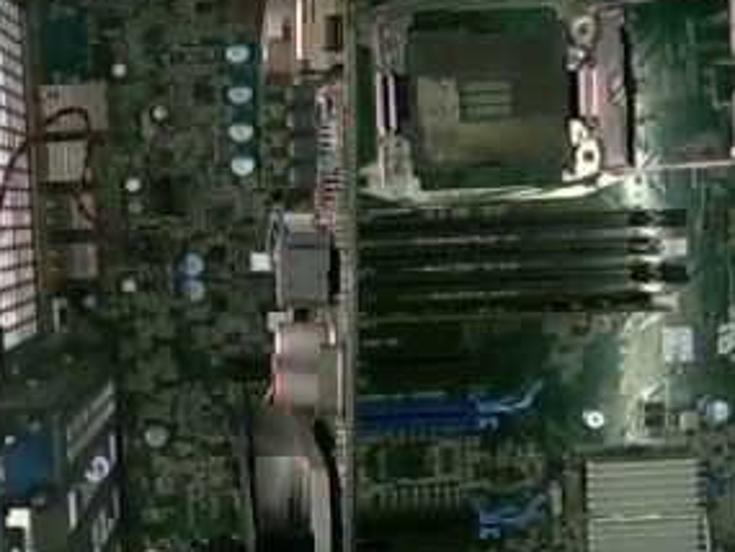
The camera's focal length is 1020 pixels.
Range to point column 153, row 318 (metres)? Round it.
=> 0.38 metres
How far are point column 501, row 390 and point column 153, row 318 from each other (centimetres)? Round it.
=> 13 centimetres
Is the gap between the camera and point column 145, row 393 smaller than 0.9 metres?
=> yep
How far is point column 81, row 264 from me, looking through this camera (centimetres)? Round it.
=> 36 centimetres
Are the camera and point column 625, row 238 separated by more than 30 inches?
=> nope
